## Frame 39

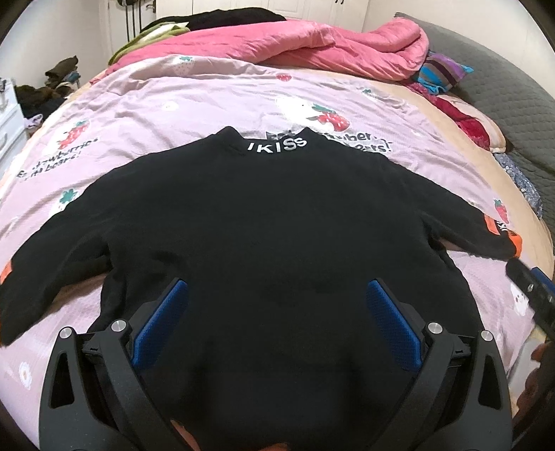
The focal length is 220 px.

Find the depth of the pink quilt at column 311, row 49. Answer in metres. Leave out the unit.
0.682
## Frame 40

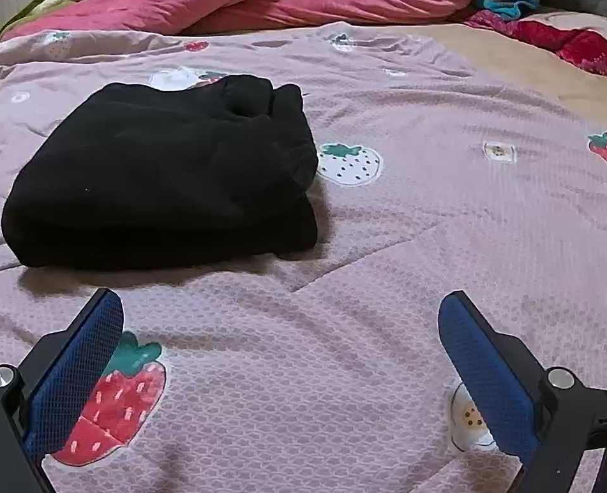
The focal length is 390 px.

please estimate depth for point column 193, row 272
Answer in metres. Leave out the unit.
0.215
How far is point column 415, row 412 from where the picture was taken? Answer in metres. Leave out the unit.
0.136
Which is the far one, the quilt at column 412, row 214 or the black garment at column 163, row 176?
quilt
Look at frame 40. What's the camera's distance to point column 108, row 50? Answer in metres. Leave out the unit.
0.643
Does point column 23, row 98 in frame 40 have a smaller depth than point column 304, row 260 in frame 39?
No.
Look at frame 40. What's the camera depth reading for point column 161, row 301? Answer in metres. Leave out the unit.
0.196
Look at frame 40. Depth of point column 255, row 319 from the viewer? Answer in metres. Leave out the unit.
0.183
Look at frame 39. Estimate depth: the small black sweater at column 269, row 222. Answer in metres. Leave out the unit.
0.227
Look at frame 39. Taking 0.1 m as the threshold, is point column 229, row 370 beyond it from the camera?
Yes.
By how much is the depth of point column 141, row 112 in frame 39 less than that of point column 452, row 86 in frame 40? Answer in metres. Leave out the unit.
0.085
